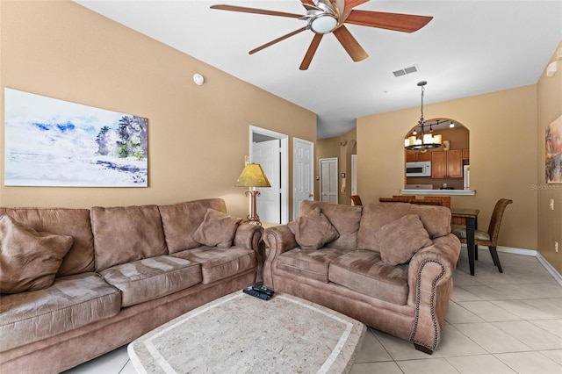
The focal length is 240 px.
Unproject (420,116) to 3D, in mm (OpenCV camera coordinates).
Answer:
(2810, -1427, 4910)

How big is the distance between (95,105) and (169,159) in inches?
34.2

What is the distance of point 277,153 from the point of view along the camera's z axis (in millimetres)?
4715

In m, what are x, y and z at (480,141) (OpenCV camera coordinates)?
(3.58, -0.81, 4.36)

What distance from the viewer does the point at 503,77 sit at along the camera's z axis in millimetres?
3658

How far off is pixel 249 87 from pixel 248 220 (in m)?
2.19

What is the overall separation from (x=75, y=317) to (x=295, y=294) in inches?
64.2

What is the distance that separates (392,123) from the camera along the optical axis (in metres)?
5.25

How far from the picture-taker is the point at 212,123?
3.40 m

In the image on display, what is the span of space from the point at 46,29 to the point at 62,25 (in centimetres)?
14

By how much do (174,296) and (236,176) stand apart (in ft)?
7.00

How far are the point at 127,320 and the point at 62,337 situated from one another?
0.34 meters

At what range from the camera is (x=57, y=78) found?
6.98 feet

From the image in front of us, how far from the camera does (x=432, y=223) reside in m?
2.15

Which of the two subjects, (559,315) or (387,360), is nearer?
(387,360)

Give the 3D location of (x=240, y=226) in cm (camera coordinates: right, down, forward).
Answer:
(-44, 43, 265)

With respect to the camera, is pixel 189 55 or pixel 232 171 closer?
pixel 189 55

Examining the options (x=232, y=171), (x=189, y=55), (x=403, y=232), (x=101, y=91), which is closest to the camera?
(x=403, y=232)

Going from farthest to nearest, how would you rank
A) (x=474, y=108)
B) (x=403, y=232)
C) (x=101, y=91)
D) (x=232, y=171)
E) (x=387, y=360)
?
(x=474, y=108) → (x=232, y=171) → (x=101, y=91) → (x=403, y=232) → (x=387, y=360)

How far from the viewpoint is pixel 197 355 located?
103 centimetres

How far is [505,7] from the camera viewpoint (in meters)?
2.23

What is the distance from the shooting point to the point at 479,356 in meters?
1.62

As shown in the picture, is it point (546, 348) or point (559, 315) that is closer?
point (546, 348)
